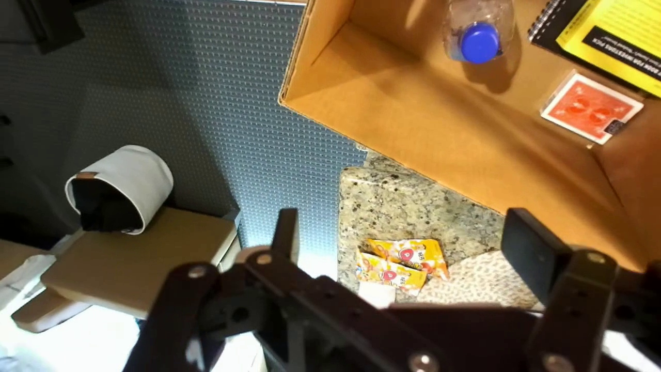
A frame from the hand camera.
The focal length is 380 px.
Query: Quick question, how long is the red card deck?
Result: roughly 9.4 cm
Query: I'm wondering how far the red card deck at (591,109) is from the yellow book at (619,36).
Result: roughly 9.0 cm
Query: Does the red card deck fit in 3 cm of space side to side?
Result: no
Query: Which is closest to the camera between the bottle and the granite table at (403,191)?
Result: the bottle
